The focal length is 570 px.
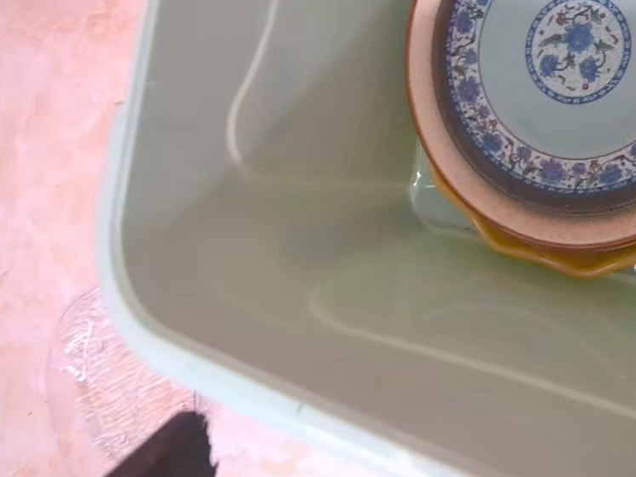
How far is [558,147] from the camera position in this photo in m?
0.267

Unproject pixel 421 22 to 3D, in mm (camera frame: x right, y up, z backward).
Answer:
(53, 106, -286)

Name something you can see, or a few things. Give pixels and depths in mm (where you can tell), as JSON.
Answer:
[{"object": "yellow plate", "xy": [591, 259]}, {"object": "blue plate", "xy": [583, 48], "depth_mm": 256}]

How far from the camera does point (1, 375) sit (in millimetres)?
615

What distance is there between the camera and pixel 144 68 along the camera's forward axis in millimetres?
217

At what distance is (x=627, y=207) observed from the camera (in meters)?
0.237

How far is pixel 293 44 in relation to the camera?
26.2cm

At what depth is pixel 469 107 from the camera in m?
0.288

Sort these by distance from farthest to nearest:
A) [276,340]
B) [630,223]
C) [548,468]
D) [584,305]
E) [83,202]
[83,202] → [584,305] → [630,223] → [276,340] → [548,468]

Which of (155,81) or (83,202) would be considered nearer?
(155,81)

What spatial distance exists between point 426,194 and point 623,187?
14.0 centimetres

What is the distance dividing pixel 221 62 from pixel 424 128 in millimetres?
107

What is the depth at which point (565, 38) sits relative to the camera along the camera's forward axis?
10.26 inches

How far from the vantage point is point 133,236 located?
22.8 cm

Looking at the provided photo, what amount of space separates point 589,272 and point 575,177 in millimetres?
52

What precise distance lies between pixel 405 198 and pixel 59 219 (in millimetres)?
333

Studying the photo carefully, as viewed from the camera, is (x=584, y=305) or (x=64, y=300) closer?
(x=584, y=305)

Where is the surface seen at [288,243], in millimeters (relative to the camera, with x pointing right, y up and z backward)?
(-11, 0, -279)
